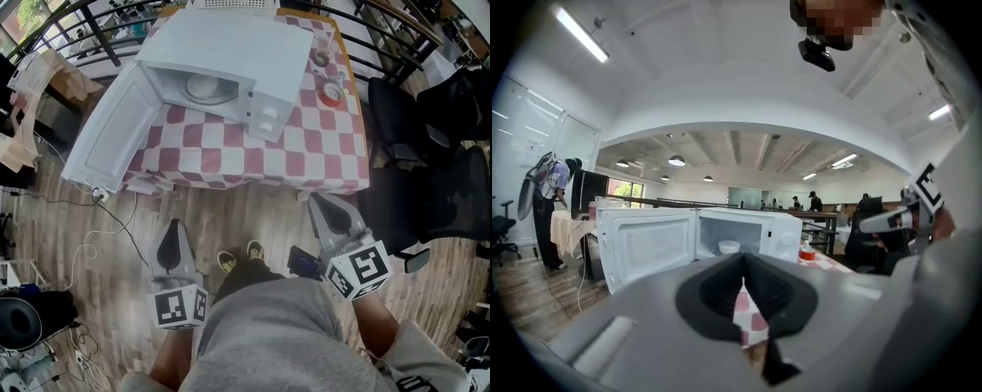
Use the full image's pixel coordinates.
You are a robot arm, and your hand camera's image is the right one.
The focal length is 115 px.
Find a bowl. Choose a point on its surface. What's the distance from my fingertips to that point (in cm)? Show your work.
Where the fingertips would meet: at (746, 248), depth ≈ 11.0 cm
Bowl: at (729, 248), depth ≈ 48.0 cm
Forward = object depth - fingertip depth = 48.0 - 11.0 = 37.0 cm
Right of the fingertips ≈ -4.8 cm
Down from the fingertips ≈ 17.3 cm
Distance = √(forward² + right² + down²) = √(37.0² + (-4.8)² + 17.3²) = 41.1 cm
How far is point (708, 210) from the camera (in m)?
0.486
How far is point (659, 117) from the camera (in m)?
1.492
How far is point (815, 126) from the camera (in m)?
1.357
